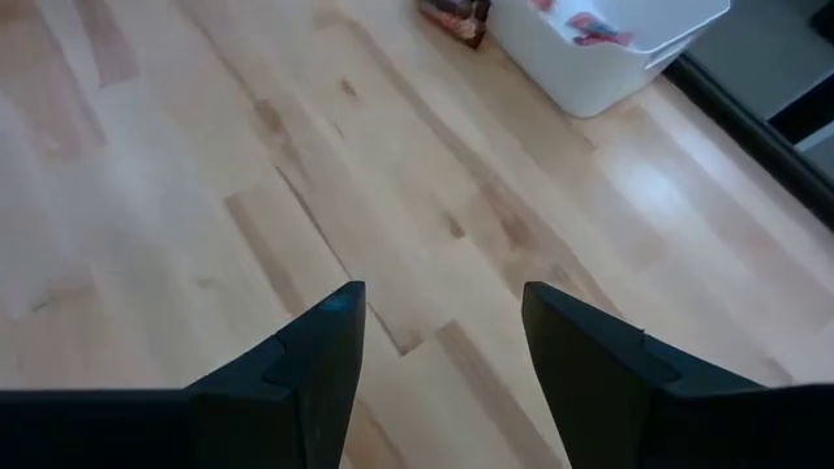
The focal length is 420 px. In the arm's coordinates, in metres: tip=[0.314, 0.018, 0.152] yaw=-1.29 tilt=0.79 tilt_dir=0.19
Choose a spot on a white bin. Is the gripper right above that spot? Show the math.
White bin: pixel (589, 76)
Where the gripper would land: (408, 378)
Error right in the picture ~ 0.132 m
Error up in the picture ~ 0.216 m
Picture right, in the arm's axes = (cos(yaw), sin(yaw)) = (cos(-1.29), sin(-1.29)) = (0.277, -0.961)
Picture up, in the arm's axes = (-sin(yaw), cos(yaw)) = (0.961, 0.277)
Move = error right * picture right + error up * picture up = 0.132 * (0.277, -0.961) + 0.216 * (0.961, 0.277) = (0.244, -0.067) m
New position = tip + move = (0.314, 0.018) + (0.244, -0.067) = (0.558, -0.049) m
Length of the move = sqrt(0.244**2 + (-0.067)**2) = 0.253 m
Lined up (within 0.02 m)? 0.253 >= 0.02, so no
